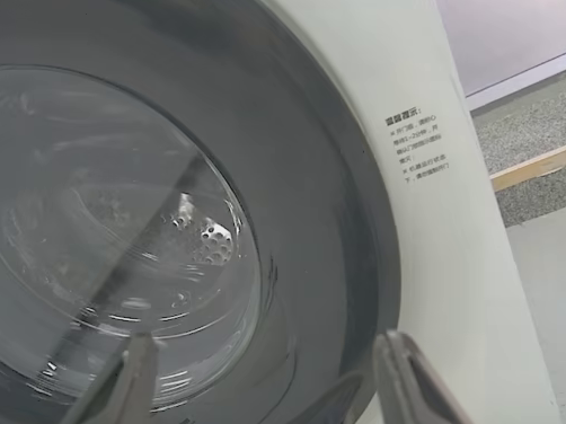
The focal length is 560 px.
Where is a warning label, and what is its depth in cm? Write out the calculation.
Position in the image: (416, 137)
Endpoints: (407, 110), (428, 176)
Apparent span = √((428 - 407)² + (176 - 110)²) = 69 px
Real span ≈ 4.3 cm
Depth = focal length × real span / apparent span = 560 × 4.3 / 69 = 34.9 cm
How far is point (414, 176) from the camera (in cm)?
34.6
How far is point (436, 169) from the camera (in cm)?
34.2
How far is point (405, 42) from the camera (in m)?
0.309
